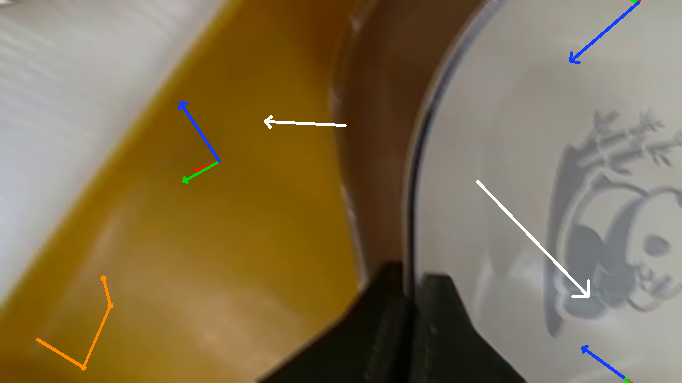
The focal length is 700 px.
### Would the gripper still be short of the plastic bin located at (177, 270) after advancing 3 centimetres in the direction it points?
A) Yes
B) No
A

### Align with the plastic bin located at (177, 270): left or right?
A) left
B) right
A

